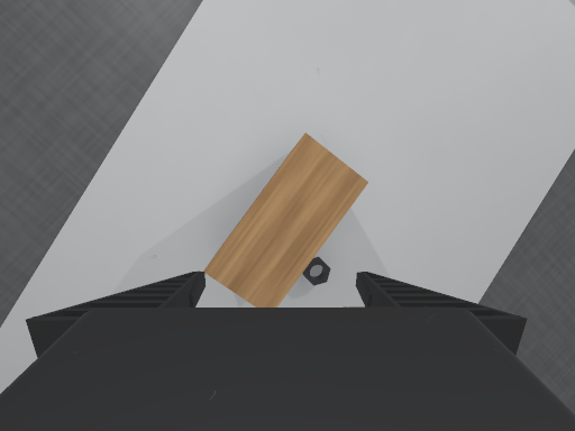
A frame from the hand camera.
How far into the scene is the block at column 286, row 225, counting from the camera? About 169 millimeters.
Find the distance between the nut at column 321, row 275 and the camera. 234 millimeters.
Please tell me the depth of the surface at column 129, row 48 as seen from the camera. The camera is 214 millimeters from the surface at column 129, row 48.
what is distance of the surface at column 393, row 208 to the camera About 242 millimeters from the camera.
What is the distance between the camera and the surface at column 251, row 138? Roughly 226 millimeters from the viewpoint.
